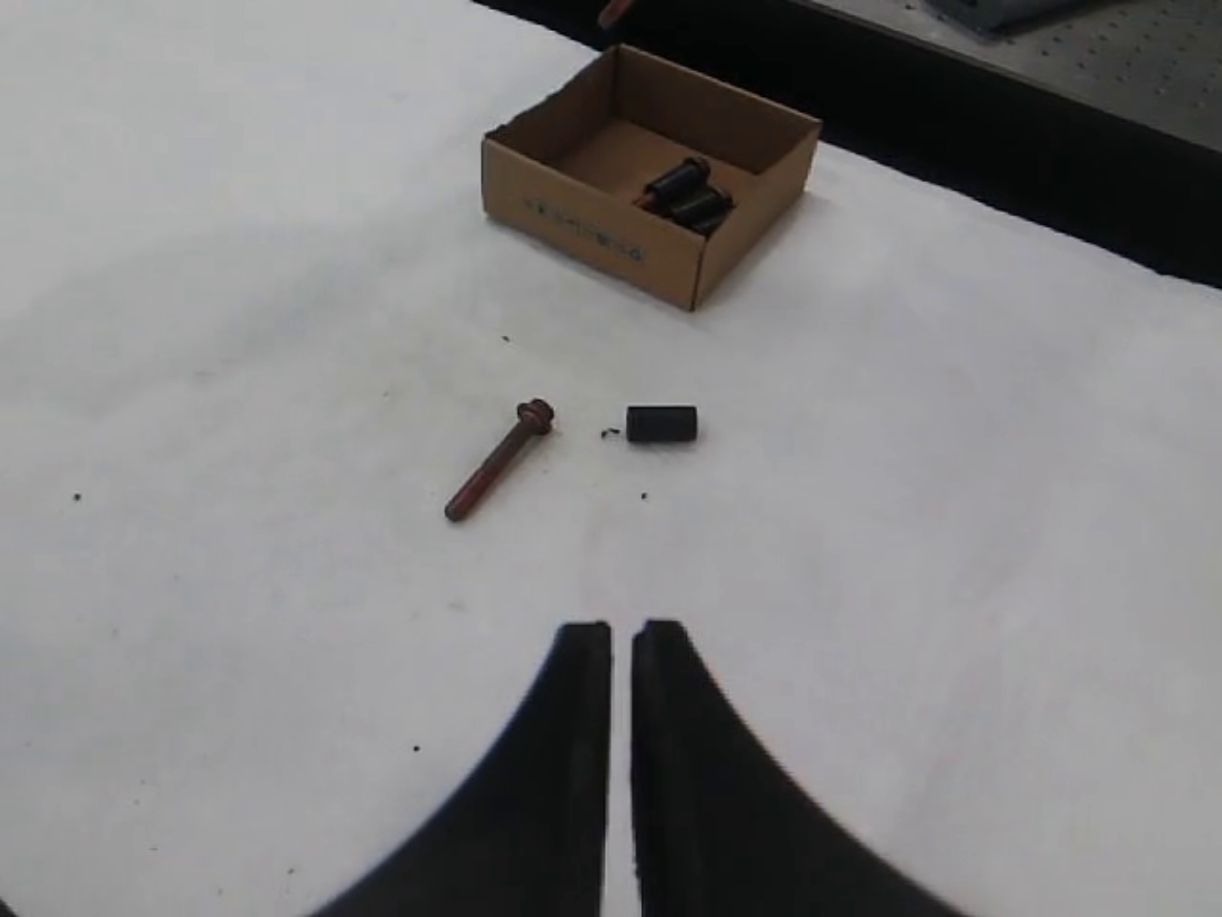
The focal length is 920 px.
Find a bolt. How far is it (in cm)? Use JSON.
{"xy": [503, 461], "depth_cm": 45.0}
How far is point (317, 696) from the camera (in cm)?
37.8
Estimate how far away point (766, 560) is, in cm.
43.1
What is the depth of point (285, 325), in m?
0.512
